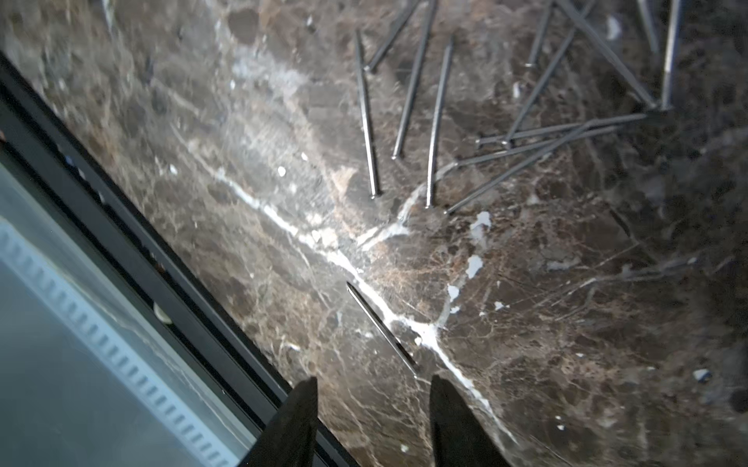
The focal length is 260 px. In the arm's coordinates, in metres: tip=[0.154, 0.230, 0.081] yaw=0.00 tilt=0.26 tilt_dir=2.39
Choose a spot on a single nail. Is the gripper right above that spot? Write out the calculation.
Single nail: at (381, 327)
Going straight down, the gripper lands at: (394, 293)
Error right in the image ≈ -0.008 m
Error up in the image ≈ -0.024 m
Image right, in the arm's axes = (cos(yaw), sin(yaw)) = (cos(0.00), sin(0.00)) = (1.000, 0.000)
Image up, in the arm's axes = (-sin(yaw), cos(yaw)) = (0.000, 1.000)
Move = error right × image right + error up × image up = -0.008 × (1.000, 0.000) + (-0.024) × (0.000, 1.000) = (-0.008, -0.024) m
Goal = tip + move = (0.154, 0.230) + (-0.008, -0.024) = (0.146, 0.206) m
Distance to move = √((-0.008)² + (-0.024)²) = 0.025 m
Lined up (within 0.02 m)? 0.025 ≥ 0.02, so no
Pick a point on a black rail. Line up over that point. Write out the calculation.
Black rail: at (141, 250)
Going straight down, the gripper lands at: (394, 293)
Error right in the image ≈ -0.182 m
Error up in the image ≈ 0.015 m
Image right, in the arm's axes = (cos(yaw), sin(yaw)) = (cos(0.00), sin(0.00)) = (1.000, 0.000)
Image up, in the arm's axes = (-sin(yaw), cos(yaw)) = (0.000, 1.000)
Move = error right × image right + error up × image up = -0.182 × (1.000, 0.000) + 0.015 × (0.000, 1.000) = (-0.182, 0.015) m
Goal = tip + move = (0.154, 0.230) + (-0.182, 0.015) = (-0.028, 0.245) m
Distance to move = √((-0.182)² + 0.015²) = 0.183 m
Lined up before the move (within 0.02 m)? 0.183 ≥ 0.02, so no
